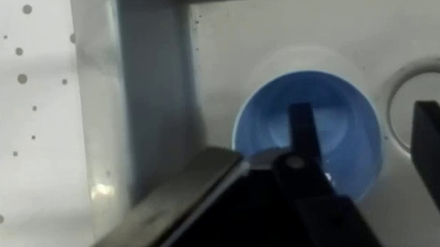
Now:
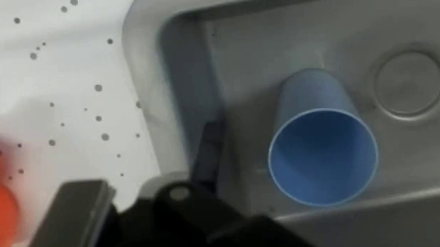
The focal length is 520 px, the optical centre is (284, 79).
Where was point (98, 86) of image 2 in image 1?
[27, 8]
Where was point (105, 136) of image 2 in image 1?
[22, 78]
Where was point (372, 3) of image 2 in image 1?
out of view
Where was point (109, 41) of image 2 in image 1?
out of view
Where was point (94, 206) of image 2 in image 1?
on the gripper
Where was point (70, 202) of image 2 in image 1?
on the gripper
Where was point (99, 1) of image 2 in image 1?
out of view
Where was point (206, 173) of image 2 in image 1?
on the gripper
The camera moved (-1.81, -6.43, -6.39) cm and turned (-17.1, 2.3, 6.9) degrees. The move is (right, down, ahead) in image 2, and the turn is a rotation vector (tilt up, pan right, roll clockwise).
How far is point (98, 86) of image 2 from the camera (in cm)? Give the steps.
Match in image 1: (27, 8)
Lens distortion: small
With the camera's turn undone = (27, 8) rotated by (17.1, -2.3, -6.9) degrees = (-40, -127)
Parallax in y = -127 - 86 = -213 px
Pixels from centre = -127 - 79 = -206 px
Depth = (focal length × move down - pixels from centre × move ahead) / parallax = (520 × (-6.43) - (-206) × (-6.39)) / (-213) = (-3343.6 - 1316.34) / (-213) = -4659.94 / (-213) = 21.9 cm
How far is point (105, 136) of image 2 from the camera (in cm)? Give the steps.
Match in image 1: (22, 78)
Lens distortion: small
With the camera's turn undone = (22, 78) rotated by (17.1, -2.3, -6.9) degrees = (-23, -48)
Parallax in y = -48 - 136 = -184 px
Pixels from centre = -48 - 79 = -127 px
Depth = (focal length × move down - pixels from centre × move ahead) / parallax = (520 × (-6.43) - (-127) × (-6.39)) / (-184) = (-3343.6 - 811.53) / (-184) = -4155.13 / (-184) = 22.6 cm
